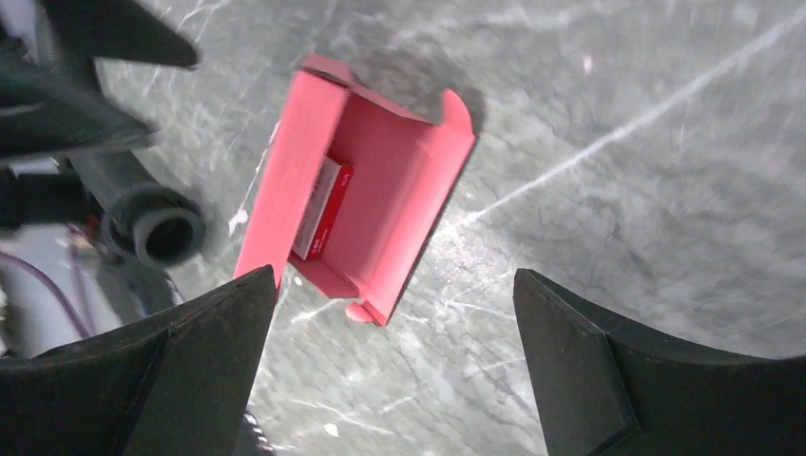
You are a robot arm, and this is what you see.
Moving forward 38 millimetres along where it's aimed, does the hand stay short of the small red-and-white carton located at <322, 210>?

yes

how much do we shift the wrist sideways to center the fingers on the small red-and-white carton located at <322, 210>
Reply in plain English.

The sideways correction needed to align the end effector with the small red-and-white carton located at <322, 210> is 51 millimetres to the left.

